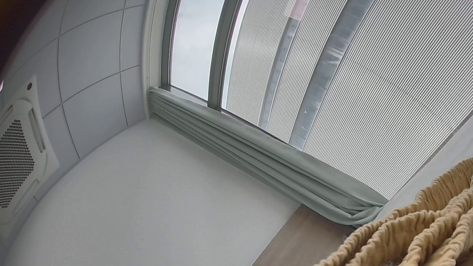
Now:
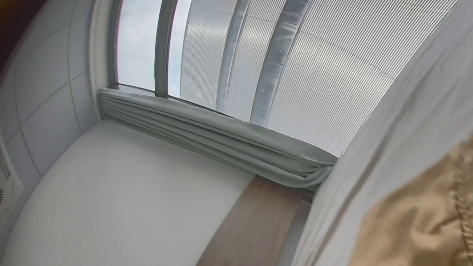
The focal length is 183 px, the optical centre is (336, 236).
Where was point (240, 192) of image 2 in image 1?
[285, 220]
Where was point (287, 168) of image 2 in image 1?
[336, 203]
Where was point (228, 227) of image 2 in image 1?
[270, 256]
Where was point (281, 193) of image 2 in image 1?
[326, 227]
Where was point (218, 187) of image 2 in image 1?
[263, 212]
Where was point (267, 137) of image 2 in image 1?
[320, 170]
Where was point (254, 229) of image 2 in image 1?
[296, 261]
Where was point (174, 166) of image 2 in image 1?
[221, 182]
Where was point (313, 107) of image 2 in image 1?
[370, 146]
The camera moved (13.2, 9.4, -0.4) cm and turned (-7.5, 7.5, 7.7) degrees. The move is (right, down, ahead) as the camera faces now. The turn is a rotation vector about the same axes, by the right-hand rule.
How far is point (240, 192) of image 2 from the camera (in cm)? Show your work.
Same point in image 1: (285, 220)
Lens distortion: too large to triangulate
Estimated depth ≈ 116.6 cm
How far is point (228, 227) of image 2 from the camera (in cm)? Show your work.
Same point in image 1: (270, 256)
Lens distortion: too large to triangulate
Estimated depth ≈ 98.0 cm
